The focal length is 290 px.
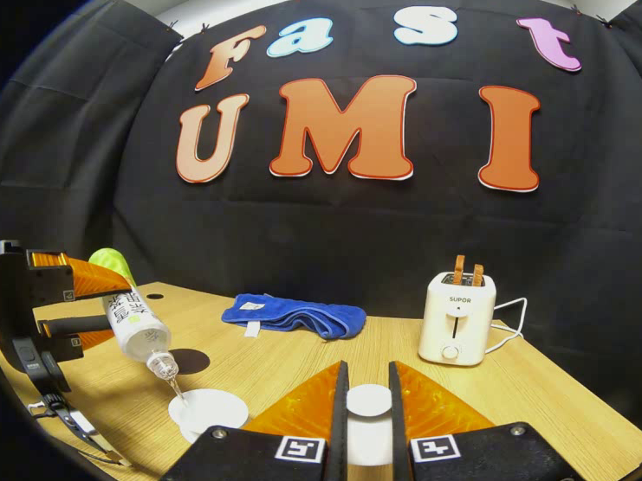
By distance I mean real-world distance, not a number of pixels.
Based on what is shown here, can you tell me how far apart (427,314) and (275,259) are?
0.429 meters

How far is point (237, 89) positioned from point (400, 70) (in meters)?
0.497

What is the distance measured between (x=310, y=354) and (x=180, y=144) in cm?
80.9

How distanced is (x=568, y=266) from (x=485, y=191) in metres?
0.296

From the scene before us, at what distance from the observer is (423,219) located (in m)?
0.584

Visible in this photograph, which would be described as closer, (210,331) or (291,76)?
(210,331)

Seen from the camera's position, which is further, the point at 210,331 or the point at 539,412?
the point at 210,331

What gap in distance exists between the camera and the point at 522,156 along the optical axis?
465mm

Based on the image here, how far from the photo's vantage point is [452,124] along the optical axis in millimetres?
523

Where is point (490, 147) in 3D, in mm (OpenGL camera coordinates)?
(364, 237, -494)

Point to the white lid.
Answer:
(370, 400)

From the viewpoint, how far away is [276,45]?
0.691 meters

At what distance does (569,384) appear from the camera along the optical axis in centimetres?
24.1

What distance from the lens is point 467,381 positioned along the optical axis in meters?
0.336

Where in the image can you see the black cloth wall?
(632,227)

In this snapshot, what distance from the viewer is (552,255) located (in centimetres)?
46.9

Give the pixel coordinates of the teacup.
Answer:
[207, 410]

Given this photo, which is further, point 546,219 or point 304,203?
point 304,203

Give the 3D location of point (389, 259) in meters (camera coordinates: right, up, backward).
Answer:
(0.159, -0.052, -0.630)

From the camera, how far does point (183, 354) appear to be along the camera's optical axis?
0.438 metres
